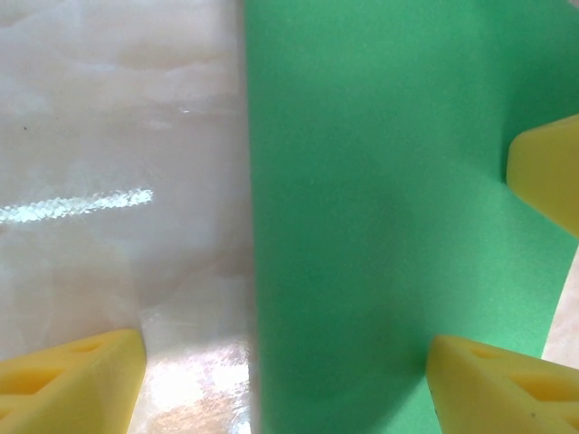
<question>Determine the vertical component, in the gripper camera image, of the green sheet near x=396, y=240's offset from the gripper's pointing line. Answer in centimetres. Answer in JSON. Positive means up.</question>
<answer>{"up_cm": 2.3}</answer>
